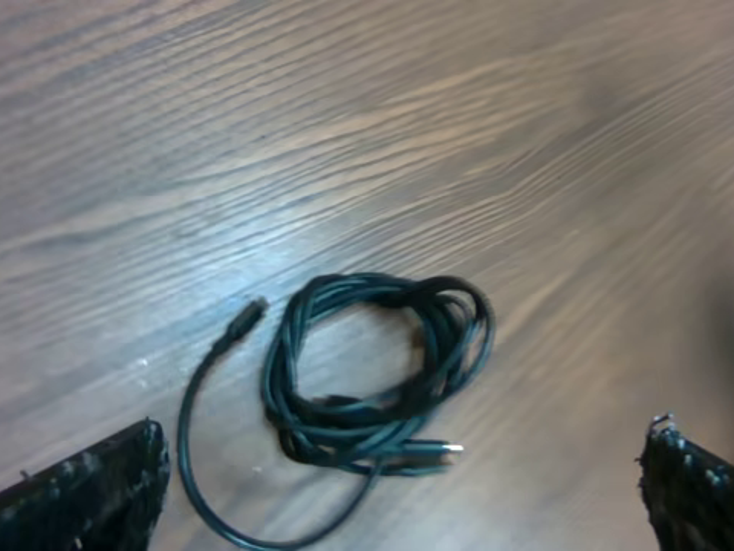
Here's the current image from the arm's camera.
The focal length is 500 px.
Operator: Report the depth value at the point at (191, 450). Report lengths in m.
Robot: 0.260 metres.
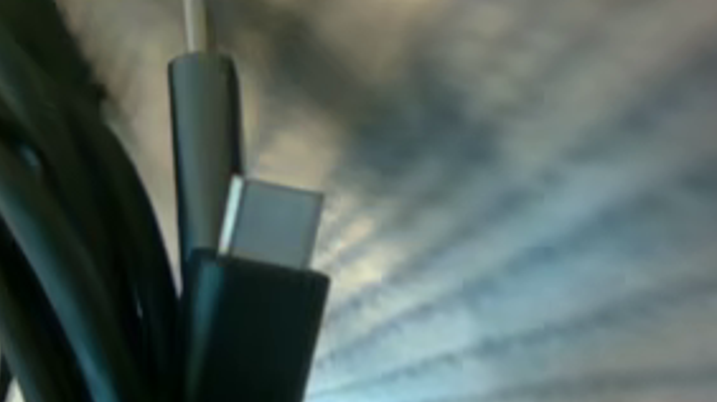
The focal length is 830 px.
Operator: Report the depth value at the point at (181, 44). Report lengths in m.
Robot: 0.109 metres.
